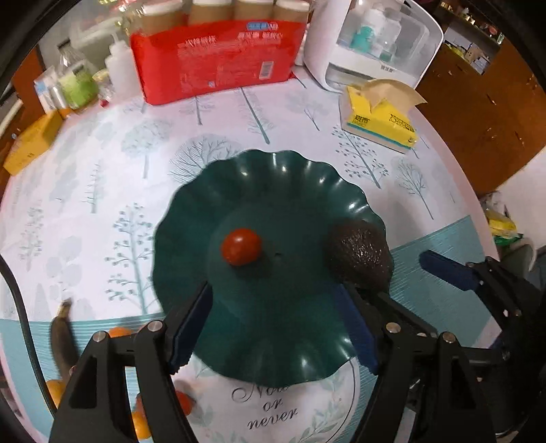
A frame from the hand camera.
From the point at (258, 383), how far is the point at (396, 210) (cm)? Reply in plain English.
The vector from the point at (258, 383) to the point at (396, 210) has a length of 27.6 centimeters.

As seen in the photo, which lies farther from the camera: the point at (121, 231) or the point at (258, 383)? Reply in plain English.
In this photo, of the point at (121, 231) and the point at (258, 383), the more distant one is the point at (121, 231).

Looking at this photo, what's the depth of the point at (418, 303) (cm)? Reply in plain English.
The range from the camera to the point at (418, 303) is 21.6 centimeters.

